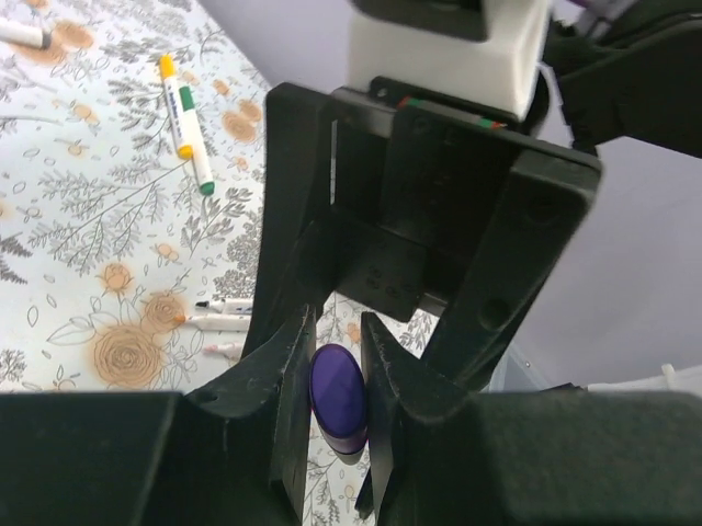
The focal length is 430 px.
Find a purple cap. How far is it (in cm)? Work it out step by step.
Position in the image: (337, 386)
Edges: (337, 345), (337, 453)
Apparent size = 453 - 345 = 108 px
Actual size ≈ 2.9 cm
Depth = focal length × actual size / apparent size = 430 × 2.9 / 108 = 11.5 cm
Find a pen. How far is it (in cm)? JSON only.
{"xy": [167, 68], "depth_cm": 41.6}
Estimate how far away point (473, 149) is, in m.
0.122
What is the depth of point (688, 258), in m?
0.506
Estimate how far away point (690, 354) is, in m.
0.563
